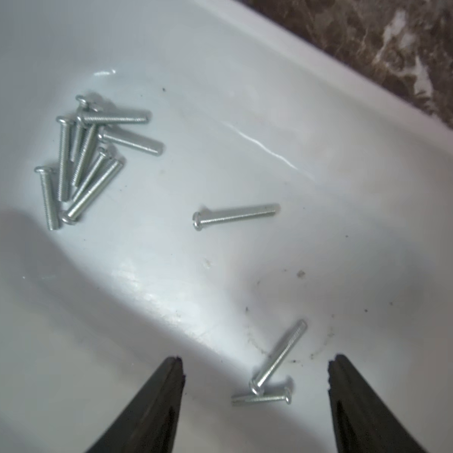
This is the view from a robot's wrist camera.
Looking down the gripper's axis, how far ahead of the tips is the screw at (288,342) in centimetres?
3.4 centimeters

Does the screw at (288,342) sit on the left-hand side of the gripper in this picture? True or false?
false

